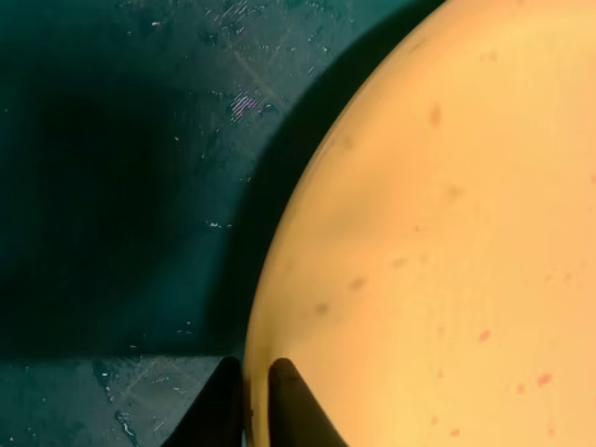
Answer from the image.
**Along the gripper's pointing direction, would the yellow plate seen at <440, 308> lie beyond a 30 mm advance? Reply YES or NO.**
NO

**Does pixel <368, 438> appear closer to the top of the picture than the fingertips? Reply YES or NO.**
NO

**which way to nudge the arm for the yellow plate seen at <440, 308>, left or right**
right

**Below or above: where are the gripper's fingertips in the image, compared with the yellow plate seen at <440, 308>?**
below

